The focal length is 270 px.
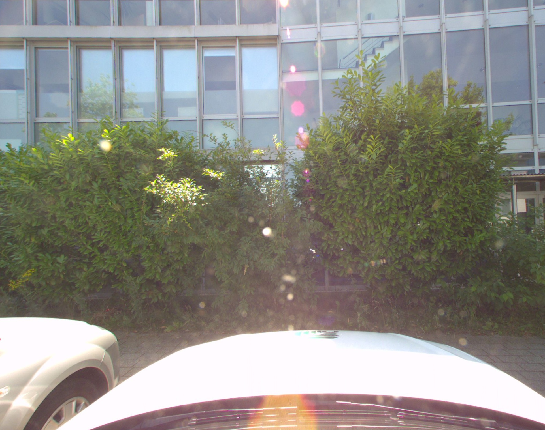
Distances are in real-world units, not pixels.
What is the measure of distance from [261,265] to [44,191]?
10.7 ft

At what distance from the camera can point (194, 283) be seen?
13.8 ft

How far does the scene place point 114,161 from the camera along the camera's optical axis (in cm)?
439

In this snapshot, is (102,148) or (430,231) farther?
(102,148)

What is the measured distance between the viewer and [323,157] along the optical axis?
13.8ft

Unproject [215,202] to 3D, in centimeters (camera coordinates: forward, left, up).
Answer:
(367, 70, 15)

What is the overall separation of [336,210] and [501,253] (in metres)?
2.62

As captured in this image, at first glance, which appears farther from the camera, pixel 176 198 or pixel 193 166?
pixel 193 166

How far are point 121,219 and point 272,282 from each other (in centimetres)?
235

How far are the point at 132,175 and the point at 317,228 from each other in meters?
2.92

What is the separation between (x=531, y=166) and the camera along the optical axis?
677 cm

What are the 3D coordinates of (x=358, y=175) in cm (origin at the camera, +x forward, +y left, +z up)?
(373, -121, 55)

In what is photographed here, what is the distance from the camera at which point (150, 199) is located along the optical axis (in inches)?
164

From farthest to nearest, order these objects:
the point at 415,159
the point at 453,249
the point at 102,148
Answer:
the point at 102,148
the point at 453,249
the point at 415,159

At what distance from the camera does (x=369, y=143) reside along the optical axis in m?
3.41

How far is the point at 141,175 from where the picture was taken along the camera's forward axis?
4.46 m

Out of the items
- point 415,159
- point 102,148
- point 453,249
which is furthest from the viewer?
point 102,148

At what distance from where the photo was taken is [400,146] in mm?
3554

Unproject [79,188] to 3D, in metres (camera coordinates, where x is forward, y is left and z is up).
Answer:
(4.26, 2.61, 0.35)

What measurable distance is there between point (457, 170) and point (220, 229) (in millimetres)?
3494

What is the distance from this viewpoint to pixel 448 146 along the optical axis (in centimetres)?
349

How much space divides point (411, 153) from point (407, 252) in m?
1.42

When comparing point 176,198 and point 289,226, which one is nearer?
point 176,198
